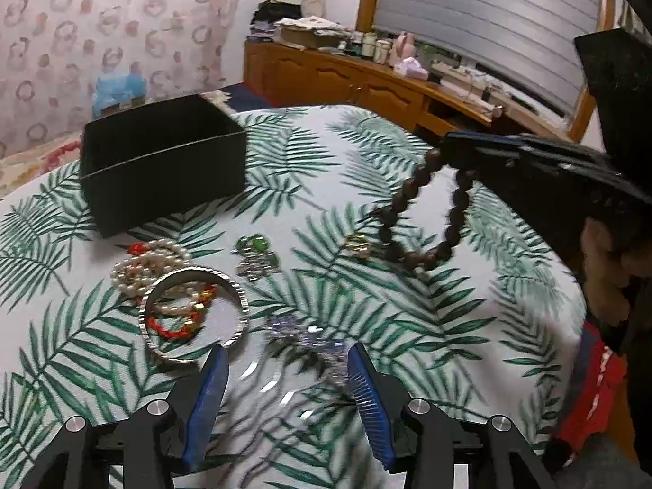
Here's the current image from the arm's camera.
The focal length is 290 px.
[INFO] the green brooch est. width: 1.0 inches.
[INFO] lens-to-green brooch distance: 7.7 inches.
